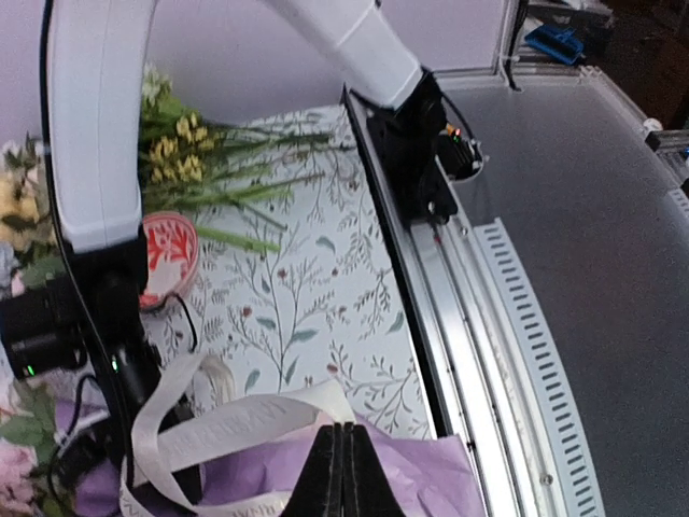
[INFO] camera proximity the spot at column 253, row 465 vs the spot at column 287, row 171: The spot at column 253, row 465.
[INFO] the spot at column 445, row 179 depth (from camera): 44 centimetres.
[INFO] the spot at column 267, row 86 depth value: 56 centimetres.
[INFO] the spot at column 617, row 446 depth (from camera): 25 centimetres.
[INFO] estimated depth of the spot at column 90, row 172: 17 centimetres.
[INFO] the spot at column 648, row 253 depth estimate: 36 centimetres.
